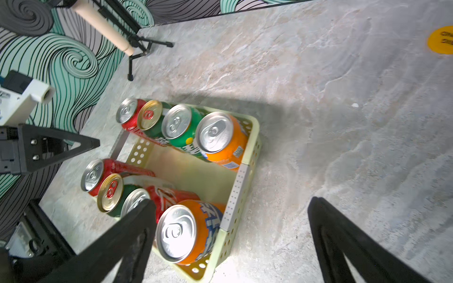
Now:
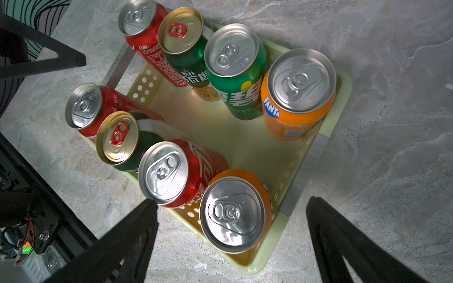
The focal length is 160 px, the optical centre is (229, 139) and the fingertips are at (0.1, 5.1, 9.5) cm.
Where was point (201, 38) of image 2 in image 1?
[161, 116]
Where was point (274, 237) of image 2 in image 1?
[222, 253]
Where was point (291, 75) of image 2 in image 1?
[209, 129]
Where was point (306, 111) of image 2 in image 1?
[219, 150]
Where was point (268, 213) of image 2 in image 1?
[201, 229]
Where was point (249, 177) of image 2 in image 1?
[190, 203]
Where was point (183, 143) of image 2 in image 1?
[150, 188]
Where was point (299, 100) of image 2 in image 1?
[216, 144]
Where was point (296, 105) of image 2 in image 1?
[214, 148]
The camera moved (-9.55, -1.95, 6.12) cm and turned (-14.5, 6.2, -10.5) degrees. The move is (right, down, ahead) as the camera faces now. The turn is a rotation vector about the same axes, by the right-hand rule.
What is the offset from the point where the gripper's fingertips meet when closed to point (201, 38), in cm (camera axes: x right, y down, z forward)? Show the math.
In image 1: (161, 116)
Lens distortion: small
Corrected for the turn = (161, 116) rotated by (14.5, -6.2, 10.5) degrees = (143, 54)
Shift in x = 143 − 201 = -58 px
Pixels from centre = 143 − 229 = -86 px
Depth = (focal length × move right − pixels from centre × move ahead) / shift = (160 × (-9.55) − (-86) × 6.12) / (-58) = (-1528 − (-526.32)) / (-58) = -1001.68 / (-58) = 17.3 cm
Right of the camera ≈ -3.1 cm
Down from the camera ≈ -10.3 cm
Offset = (right, down, depth) − fingertips = (-3.1, -10.3, 17.3) − (0.1, 5.1, 9.5) = (-3.2, -15.4, 7.8) cm
Is that point where the fingertips would close? no
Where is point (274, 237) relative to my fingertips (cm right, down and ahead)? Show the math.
In image 1: (222, 253)
Lens distortion: small
Corrected for the turn = (222, 253) rotated by (14.5, -6.2, 10.5) degrees = (192, 198)
Shift in x = 192 − 274 = -82 px
Pixels from centre = 192 − 229 = -37 px
Depth = (focal length × move right − pixels from centre × move ahead) / shift = (160 × (-9.55) − (-37) × 6.12) / (-82) = (-1528 − (-226.44)) / (-82) = -1301.56 / (-82) = 15.9 cm
Right of the camera ≈ 4.5 cm
Down from the camera ≈ 9.1 cm
Offset = (right, down, depth) − fingertips = (4.5, 9.1, 15.9) − (0.1, 5.1, 9.5) = (4.4, 4.0, 6.4) cm
Is that point where the fingertips would close? no
